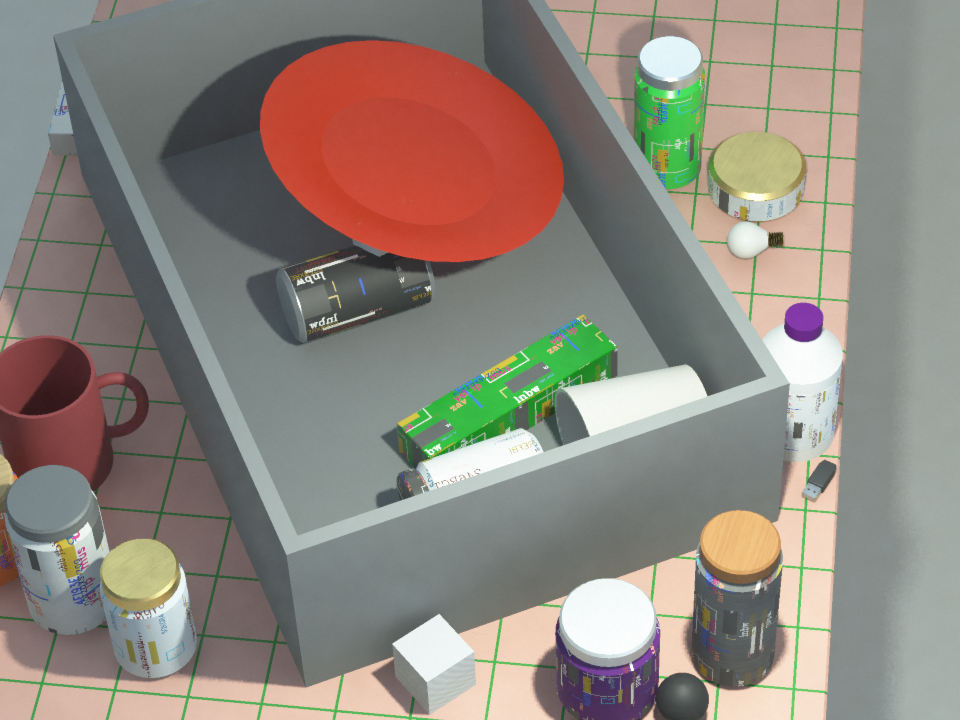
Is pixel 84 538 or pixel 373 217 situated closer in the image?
pixel 84 538

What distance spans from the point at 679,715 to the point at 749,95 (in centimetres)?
69.5

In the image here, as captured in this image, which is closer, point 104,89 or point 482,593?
point 482,593

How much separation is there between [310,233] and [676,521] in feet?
1.545

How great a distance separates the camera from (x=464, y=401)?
216.2cm

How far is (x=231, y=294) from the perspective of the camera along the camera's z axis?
2299 millimetres

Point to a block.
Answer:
[434, 664]

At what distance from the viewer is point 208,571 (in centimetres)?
211.0

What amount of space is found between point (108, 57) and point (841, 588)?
1.212 metres

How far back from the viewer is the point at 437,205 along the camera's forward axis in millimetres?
2221

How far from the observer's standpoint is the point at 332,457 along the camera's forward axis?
85.74 inches

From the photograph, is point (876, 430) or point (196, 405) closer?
point (196, 405)

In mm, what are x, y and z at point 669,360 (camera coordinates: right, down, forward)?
(158, 0, 2222)

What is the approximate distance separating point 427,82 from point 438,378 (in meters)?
0.269

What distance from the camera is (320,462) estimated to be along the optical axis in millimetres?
2175

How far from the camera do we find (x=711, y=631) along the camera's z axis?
197.4cm

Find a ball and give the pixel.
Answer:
(682, 697)

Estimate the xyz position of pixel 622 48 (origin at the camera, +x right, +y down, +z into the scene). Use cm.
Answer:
(13.3, -29.1, 249.0)

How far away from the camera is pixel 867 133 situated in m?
3.587
